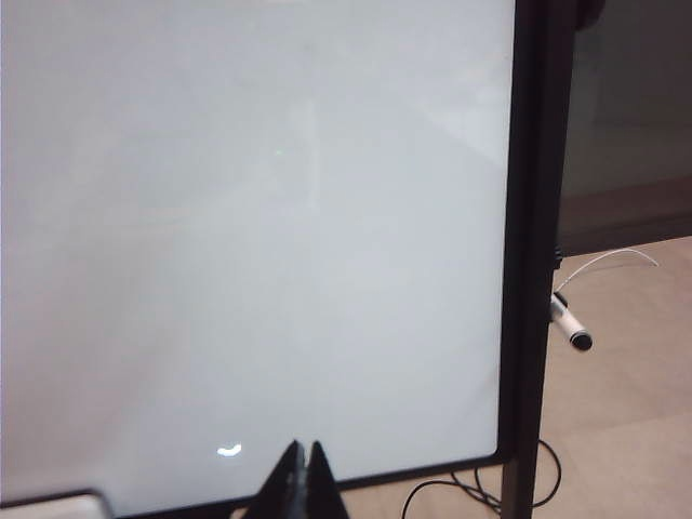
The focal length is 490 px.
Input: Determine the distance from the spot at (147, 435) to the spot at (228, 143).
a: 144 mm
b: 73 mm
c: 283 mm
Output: c
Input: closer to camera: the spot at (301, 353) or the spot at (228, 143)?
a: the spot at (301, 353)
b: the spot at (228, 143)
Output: b
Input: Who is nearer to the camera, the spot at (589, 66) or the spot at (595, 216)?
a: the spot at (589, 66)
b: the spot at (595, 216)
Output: a
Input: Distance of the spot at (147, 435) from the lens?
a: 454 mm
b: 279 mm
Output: a
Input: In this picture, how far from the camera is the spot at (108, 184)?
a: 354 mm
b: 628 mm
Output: a
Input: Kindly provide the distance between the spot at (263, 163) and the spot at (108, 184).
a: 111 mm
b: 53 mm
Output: a
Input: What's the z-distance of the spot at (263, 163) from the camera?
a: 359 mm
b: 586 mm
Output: a
